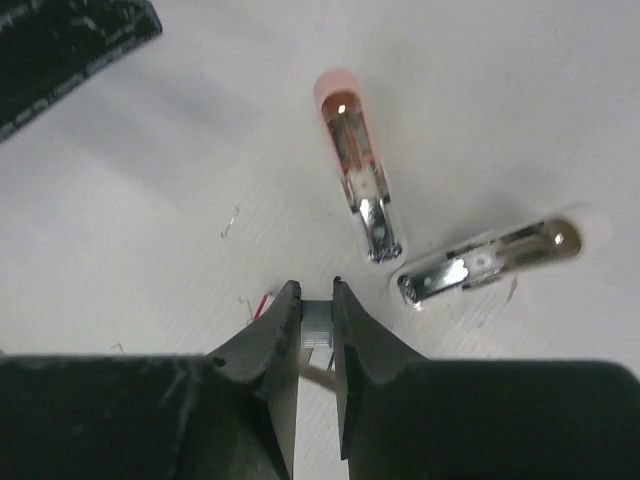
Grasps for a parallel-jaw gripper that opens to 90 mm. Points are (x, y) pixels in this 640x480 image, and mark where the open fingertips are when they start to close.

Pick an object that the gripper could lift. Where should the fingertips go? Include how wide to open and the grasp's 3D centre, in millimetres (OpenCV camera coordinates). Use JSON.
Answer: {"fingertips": [[325, 186], [370, 81]], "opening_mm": 60, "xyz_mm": [14, -57, 203]}

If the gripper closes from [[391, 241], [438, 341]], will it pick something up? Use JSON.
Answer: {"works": false, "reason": "off_balance"}

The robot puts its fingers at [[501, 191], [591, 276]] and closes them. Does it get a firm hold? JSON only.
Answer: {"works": true}

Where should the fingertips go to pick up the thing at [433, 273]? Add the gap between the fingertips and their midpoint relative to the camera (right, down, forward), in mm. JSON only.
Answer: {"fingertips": [[516, 209], [543, 283]], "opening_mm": 36, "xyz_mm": [97, 2, 180]}

